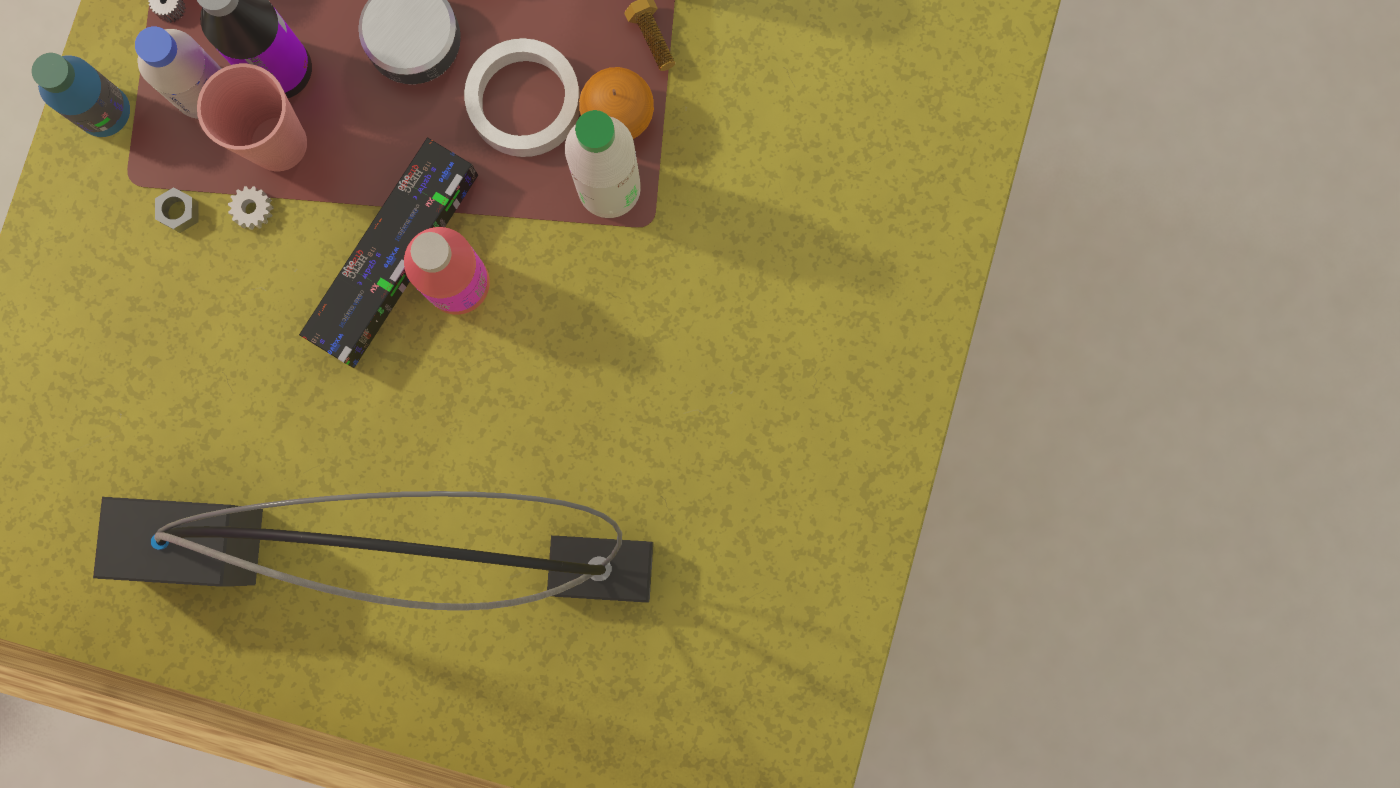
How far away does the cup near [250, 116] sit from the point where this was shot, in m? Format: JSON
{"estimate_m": 1.28}

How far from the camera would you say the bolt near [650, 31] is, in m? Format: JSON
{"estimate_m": 1.29}

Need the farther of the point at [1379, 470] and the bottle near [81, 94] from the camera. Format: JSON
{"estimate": "point at [1379, 470]"}

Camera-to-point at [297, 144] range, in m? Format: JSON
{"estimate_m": 1.26}

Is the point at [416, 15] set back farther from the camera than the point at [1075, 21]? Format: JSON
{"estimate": false}

